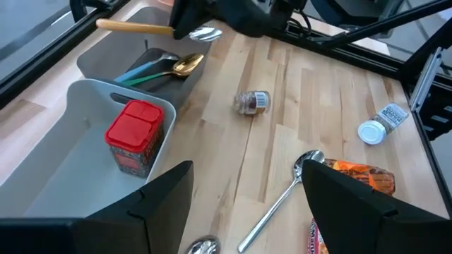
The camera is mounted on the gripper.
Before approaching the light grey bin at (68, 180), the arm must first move 21 centimetres left and 11 centimetres down.
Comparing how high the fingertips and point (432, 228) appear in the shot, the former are higher.
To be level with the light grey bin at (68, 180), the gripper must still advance 15 centimetres.
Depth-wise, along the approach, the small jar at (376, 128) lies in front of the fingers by 30 centimetres.
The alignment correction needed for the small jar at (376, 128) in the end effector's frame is 26 centimetres right and 9 centimetres down.
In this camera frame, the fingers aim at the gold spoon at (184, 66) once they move up.
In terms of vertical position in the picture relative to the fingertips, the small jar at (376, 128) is further up.
